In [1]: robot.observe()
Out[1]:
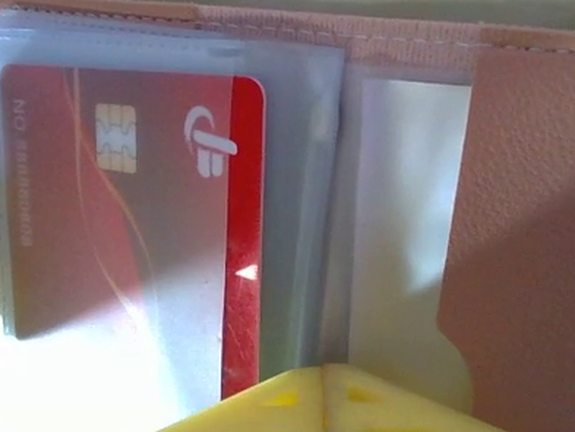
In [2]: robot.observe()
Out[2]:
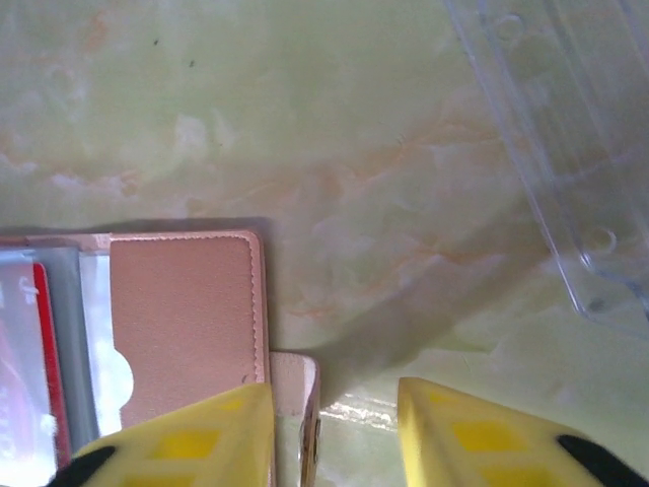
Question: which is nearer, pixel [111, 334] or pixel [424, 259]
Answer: pixel [424, 259]

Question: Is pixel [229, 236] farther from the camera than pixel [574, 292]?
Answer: yes

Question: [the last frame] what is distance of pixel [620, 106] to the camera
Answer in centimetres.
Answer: 10.0 cm

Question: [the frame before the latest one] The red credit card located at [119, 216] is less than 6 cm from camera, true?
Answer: no

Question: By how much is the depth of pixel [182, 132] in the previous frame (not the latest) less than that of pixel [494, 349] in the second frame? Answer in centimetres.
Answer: 2.6 cm

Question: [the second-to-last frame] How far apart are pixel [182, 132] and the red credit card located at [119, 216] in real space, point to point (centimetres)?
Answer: 2.0 cm

